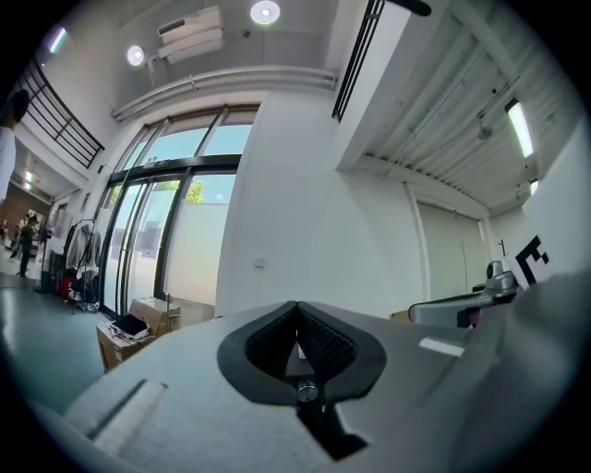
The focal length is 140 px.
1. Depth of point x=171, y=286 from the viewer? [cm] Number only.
121.4
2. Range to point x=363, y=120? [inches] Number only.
37.2
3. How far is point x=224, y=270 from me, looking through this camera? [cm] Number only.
115.1
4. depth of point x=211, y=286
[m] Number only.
1.262
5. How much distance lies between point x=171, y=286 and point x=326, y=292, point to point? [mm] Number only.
1672
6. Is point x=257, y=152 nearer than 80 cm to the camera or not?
no
